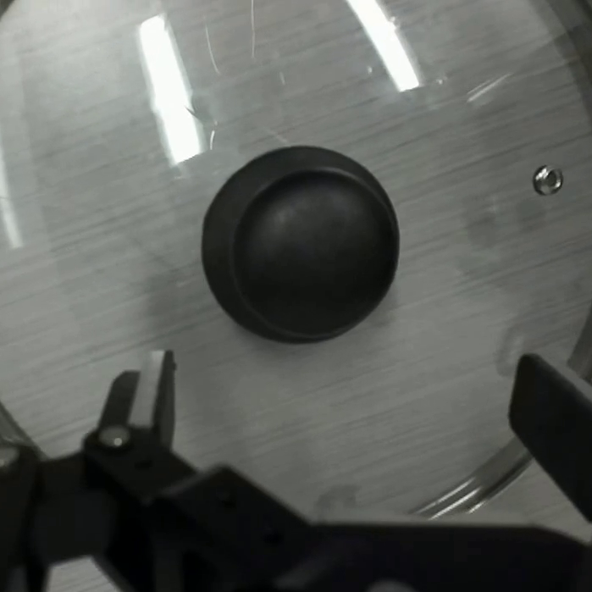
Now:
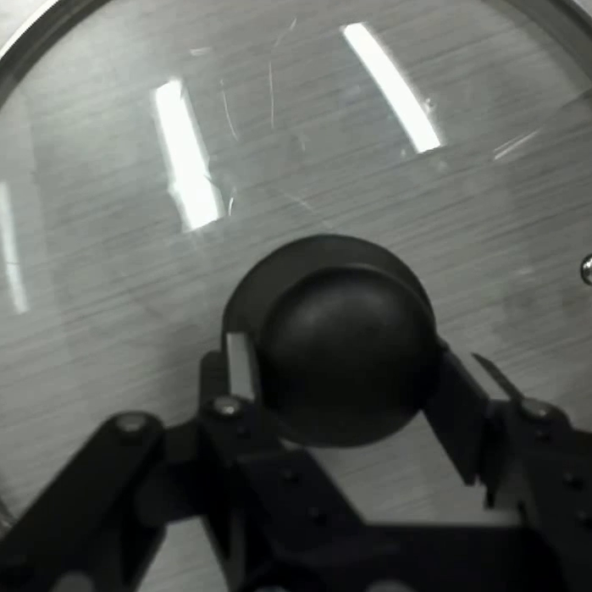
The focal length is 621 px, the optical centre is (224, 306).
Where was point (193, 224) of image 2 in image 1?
[172, 157]
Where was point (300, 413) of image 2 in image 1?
[266, 322]
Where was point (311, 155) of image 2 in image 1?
[283, 90]
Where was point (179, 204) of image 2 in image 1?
[160, 137]
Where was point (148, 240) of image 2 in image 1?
[130, 171]
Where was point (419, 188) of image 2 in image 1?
[385, 123]
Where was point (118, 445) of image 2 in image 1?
on the gripper
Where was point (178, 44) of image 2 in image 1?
out of view
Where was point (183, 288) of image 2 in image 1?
[163, 217]
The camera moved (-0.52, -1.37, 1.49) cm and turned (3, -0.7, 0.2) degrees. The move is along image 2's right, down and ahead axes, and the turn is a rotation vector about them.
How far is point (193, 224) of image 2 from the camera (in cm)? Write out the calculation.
In image 1: (172, 157)
Lens distortion: small
Without the rotation = (172, 157) rotated by (-3, 0.7, -0.2) degrees = (180, 191)
Disparity in y = 191 - 224 = -33 px
Pixels from centre = 191 - 306 = -115 px
Depth = (focal length · move down - pixels from centre · move ahead) / disparity = (621 · (-1.37) - (-115) · 1.49) / (-33) = (-850.77 - (-171.35)) / (-33) = -679.42 / (-33) = 20.6 cm
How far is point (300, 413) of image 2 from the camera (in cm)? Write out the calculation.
In image 1: (266, 322)
Lens distortion: small
Without the rotation = (266, 322) rotated by (-3, 0.7, -0.2) degrees = (274, 354)
Disparity in y = 354 - 413 = -59 px
Pixels from centre = 354 - 306 = 48 px
Depth = (focal length · move down - pixels from centre · move ahead) / disparity = (621 · (-1.37) - 48 · 1.49) / (-59) = (-850.77 - 71.52) / (-59) = -922.29 / (-59) = 15.6 cm
